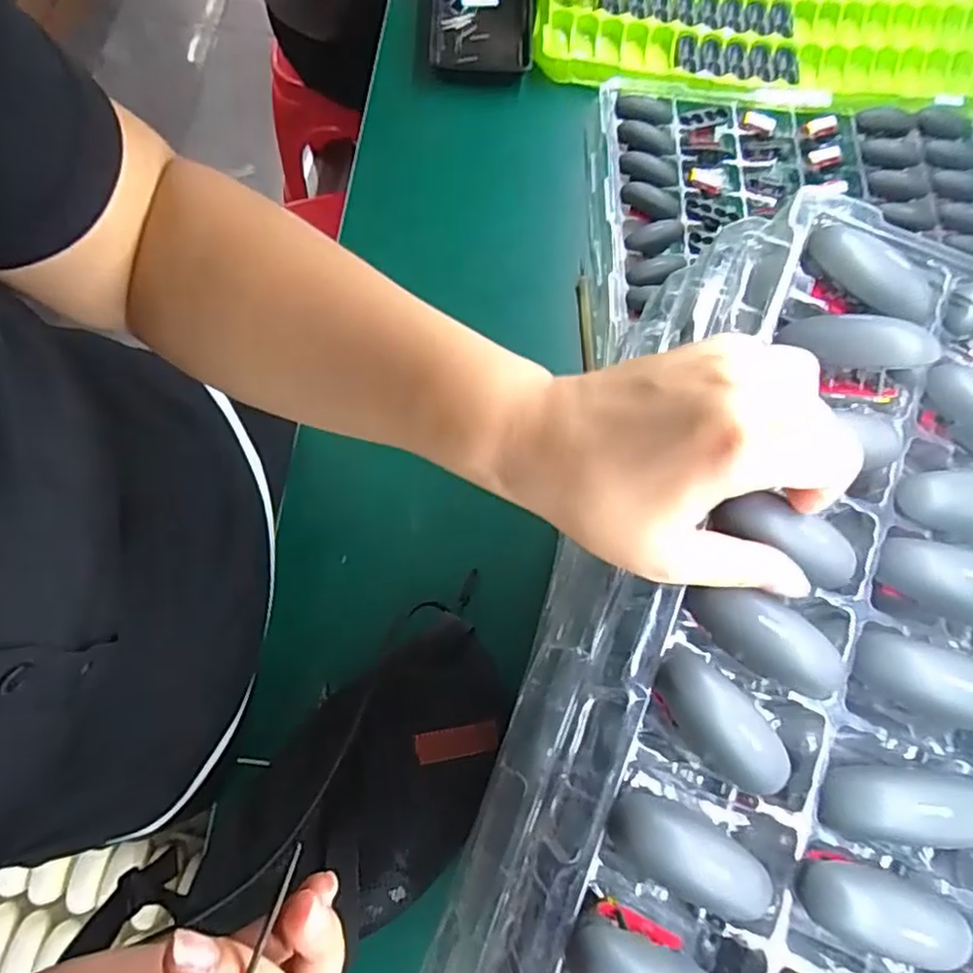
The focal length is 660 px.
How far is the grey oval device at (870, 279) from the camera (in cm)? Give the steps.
Endpoints: (812, 231), (933, 313)
Actual size: about 6.6 cm
Apparent size = sqrt((933 - 812)^2 + (313 - 231)^2) = 146 px
Distance from the camera = focal length * actual size / apparent size = 660 * 6.6 / 146 = 29.8 cm
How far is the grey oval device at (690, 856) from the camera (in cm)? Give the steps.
Endpoints: (611, 809), (771, 906)
Actual size: about 6.6 cm
Apparent size = sqrt((771 - 611)^2 + (906 - 809)^2) = 187 px
Distance from the camera = focal length * actual size / apparent size = 660 * 6.6 / 187 = 23.3 cm
